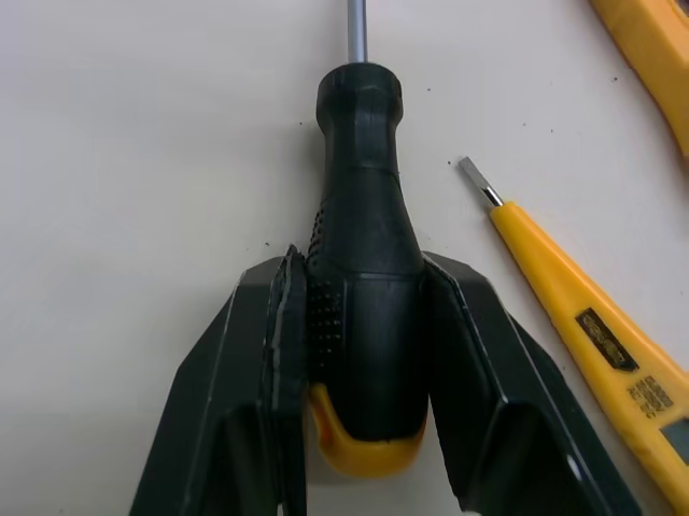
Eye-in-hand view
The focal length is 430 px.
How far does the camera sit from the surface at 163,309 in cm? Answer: 10.2
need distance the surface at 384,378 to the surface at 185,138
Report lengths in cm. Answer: 8.8
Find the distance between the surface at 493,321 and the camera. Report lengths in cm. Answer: 6.6
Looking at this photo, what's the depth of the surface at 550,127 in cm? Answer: 12.2
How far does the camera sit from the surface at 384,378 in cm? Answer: 7.4
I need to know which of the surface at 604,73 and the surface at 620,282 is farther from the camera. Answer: surface at 604,73
